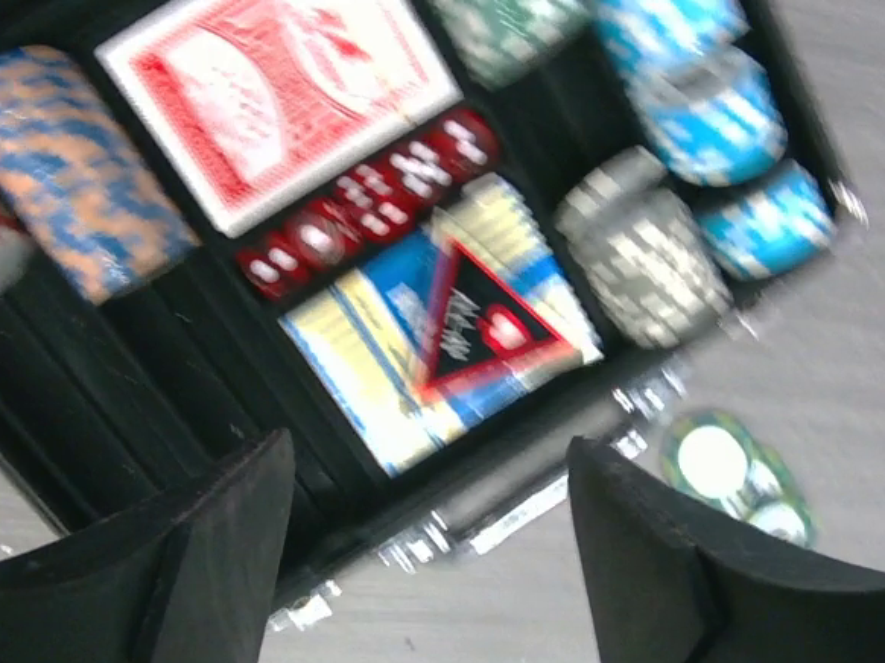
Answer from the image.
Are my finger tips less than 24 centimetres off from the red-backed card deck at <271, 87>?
Yes.
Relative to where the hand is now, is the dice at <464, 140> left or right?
Right.
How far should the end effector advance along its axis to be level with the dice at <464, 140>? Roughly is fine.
12 centimetres.
